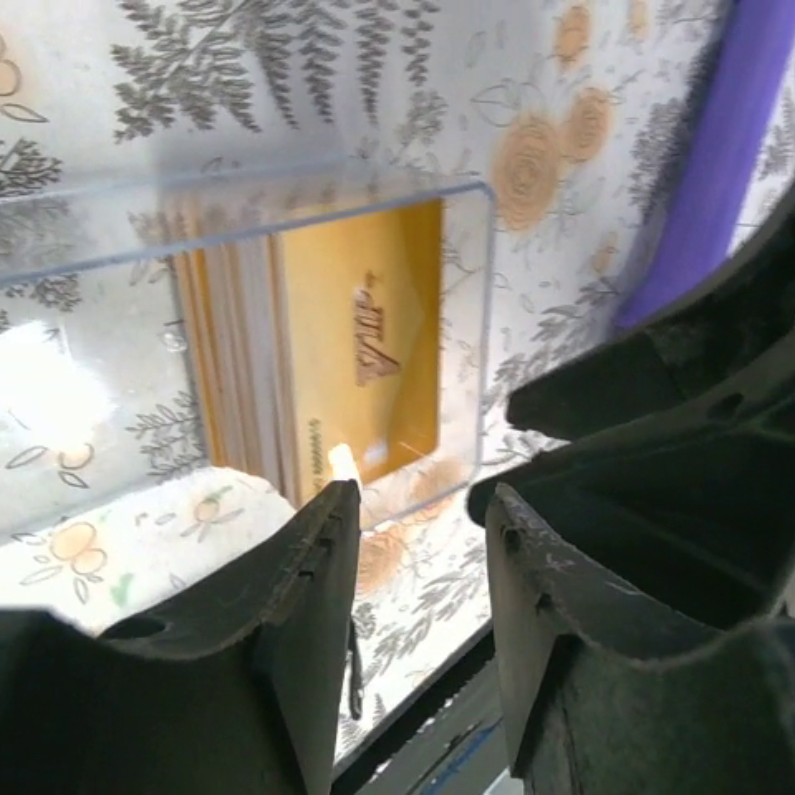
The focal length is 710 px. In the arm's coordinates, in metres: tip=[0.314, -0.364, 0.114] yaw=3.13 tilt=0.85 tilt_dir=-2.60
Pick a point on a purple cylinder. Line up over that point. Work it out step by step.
Purple cylinder: pixel (696, 239)
Going straight down, the gripper lands at: (187, 358)
Gap right in the image ≈ 0.254 m
Gap up in the image ≈ -0.001 m
Image right, in the arm's axes = (cos(yaw), sin(yaw)) = (cos(3.13), sin(3.13)) = (-1.000, 0.012)
Image up, in the arm's axes = (-sin(yaw), cos(yaw)) = (-0.012, -1.000)
Move = gap right × image right + gap up × image up = 0.254 × (-1.000, 0.012) + (-0.001) × (-0.012, -1.000) = (-0.254, 0.004) m
New position = tip + move = (0.314, -0.364) + (-0.254, 0.004) = (0.060, -0.360) m
Distance to move = √((-0.254)² + 0.004²) = 0.254 m
Lined up already (within 0.02 m)? 0.254 ≥ 0.02, so no
